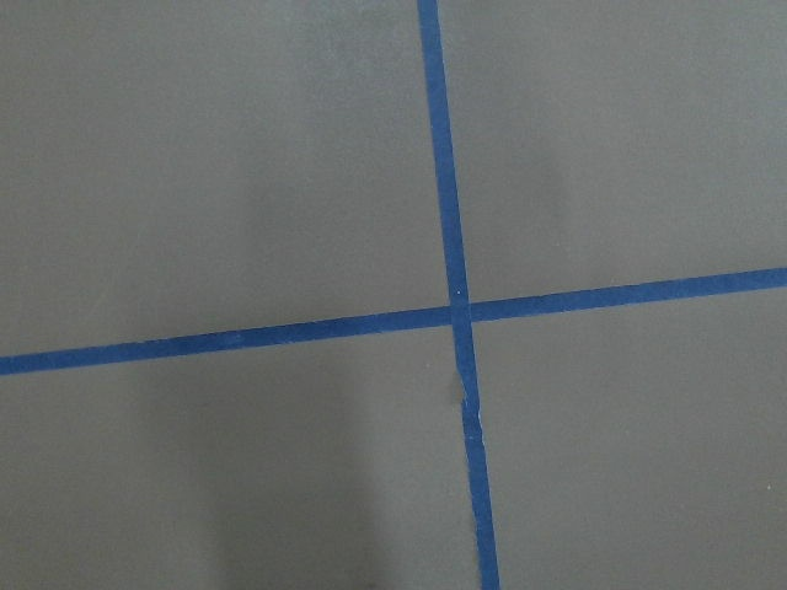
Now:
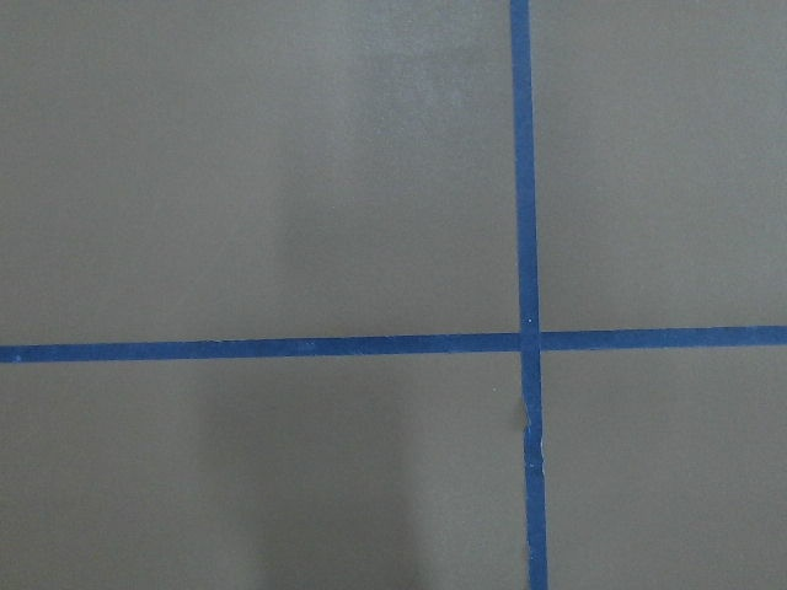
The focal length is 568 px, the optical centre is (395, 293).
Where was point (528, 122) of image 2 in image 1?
[441, 86]
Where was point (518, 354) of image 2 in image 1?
[449, 328]
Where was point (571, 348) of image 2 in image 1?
[502, 317]
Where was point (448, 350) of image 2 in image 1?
[378, 330]
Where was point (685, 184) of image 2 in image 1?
[605, 140]
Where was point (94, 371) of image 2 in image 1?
[14, 385]
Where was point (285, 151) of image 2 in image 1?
[190, 137]
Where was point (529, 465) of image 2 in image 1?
[469, 437]
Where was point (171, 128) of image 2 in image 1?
[66, 121]
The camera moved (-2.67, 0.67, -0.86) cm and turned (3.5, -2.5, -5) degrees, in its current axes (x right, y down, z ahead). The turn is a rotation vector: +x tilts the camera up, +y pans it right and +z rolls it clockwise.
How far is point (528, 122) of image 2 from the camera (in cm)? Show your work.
In image 1: (441, 86)
Lens distortion: small
Without the rotation = (441, 86) rotated by (-3.5, 2.5, 5) degrees = (481, 129)
Shift in x = 481 − 528 = -47 px
Pixels from centre = 481 − 395 = 86 px
Depth = (focal length × move right − pixels from centre × move ahead) ÷ shift = (568 × (-2.67) − 86 × (-0.86)) ÷ (-47) = (-1516.56 − (-73.96)) ÷ (-47) = -1442.6 ÷ (-47) = 30.7 cm
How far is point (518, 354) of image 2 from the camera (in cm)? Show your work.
In image 1: (449, 328)
Lens distortion: small
Without the rotation = (449, 328) rotated by (-3.5, 2.5, 5) degrees = (470, 369)
Shift in x = 470 − 518 = -48 px
Pixels from centre = 470 − 395 = 75 px
Depth = (focal length × move right − pixels from centre × move ahead) ÷ shift = (568 × (-2.67) − 75 × (-0.86)) ÷ (-48) = (-1516.56 − (-64.5)) ÷ (-48) = -1452.06 ÷ (-48) = 30.3 cm
